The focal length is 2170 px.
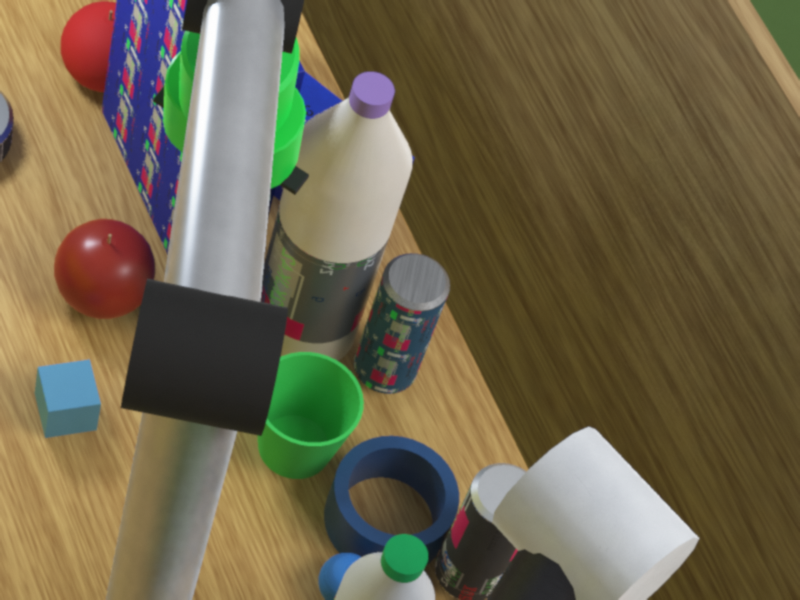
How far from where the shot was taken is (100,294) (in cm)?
170.3

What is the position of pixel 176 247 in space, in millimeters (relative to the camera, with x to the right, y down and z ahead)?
(-103, -24, 1004)

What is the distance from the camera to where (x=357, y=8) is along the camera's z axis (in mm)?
2617

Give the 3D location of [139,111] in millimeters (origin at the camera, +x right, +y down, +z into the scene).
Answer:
(-213, -154, 1771)

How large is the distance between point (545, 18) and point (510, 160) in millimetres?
202

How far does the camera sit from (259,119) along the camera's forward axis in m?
1.090

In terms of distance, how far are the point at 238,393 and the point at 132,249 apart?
79.2 centimetres

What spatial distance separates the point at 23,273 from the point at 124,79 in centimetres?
18.0

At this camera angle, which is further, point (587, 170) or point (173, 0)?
point (587, 170)

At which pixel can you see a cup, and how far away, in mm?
[309,414], 1733 mm

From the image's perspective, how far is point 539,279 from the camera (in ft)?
7.659

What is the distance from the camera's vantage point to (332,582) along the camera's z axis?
1626 millimetres

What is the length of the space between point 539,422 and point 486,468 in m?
0.832

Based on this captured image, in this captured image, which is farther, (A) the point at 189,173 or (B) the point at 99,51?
(B) the point at 99,51

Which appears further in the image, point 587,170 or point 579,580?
point 587,170

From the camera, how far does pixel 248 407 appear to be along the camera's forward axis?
941 millimetres

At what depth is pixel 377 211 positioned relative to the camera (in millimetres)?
1595

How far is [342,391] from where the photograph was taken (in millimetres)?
1696
